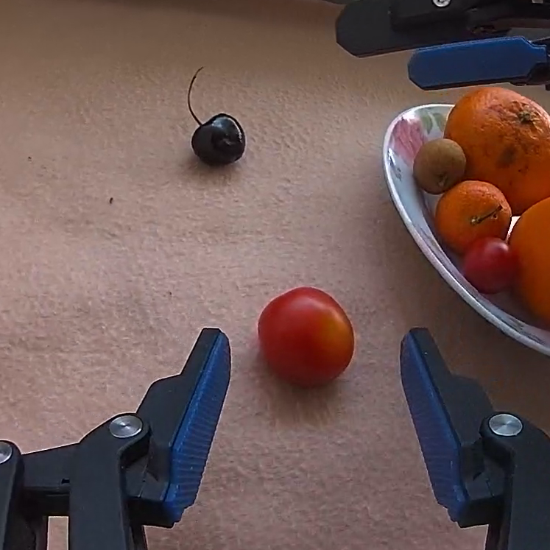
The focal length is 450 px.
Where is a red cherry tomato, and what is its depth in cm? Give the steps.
Pixel: (306, 336)
Edge pixels: (282, 293), (328, 383)
Apparent span = sqrt((328 - 282)^2 + (383 - 293)^2) = 101 px
Physical span: about 3.4 cm
Distance from the camera = focal length * physical span / apparent span = 450 * 3.4 / 101 = 15.1 cm
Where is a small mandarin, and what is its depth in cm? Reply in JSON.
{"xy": [472, 216], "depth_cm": 19.9}
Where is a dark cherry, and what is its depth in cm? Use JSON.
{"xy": [219, 139], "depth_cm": 20.4}
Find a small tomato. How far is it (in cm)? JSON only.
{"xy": [489, 264], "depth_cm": 18.4}
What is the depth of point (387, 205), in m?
0.233
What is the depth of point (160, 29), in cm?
27.7
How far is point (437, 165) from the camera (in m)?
0.212
